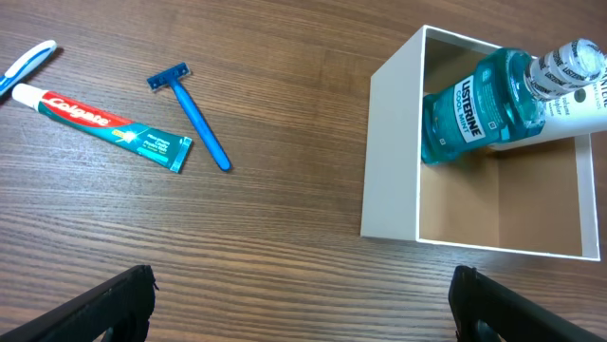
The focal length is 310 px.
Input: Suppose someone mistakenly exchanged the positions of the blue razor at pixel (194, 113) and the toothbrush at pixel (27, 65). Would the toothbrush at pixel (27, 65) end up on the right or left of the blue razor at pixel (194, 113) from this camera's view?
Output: Right
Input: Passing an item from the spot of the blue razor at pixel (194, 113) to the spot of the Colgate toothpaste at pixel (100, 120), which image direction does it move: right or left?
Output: Left
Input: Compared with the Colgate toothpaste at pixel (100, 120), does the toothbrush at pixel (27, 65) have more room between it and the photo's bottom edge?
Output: Yes
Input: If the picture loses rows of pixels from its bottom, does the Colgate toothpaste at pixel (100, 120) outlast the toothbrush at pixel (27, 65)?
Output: No
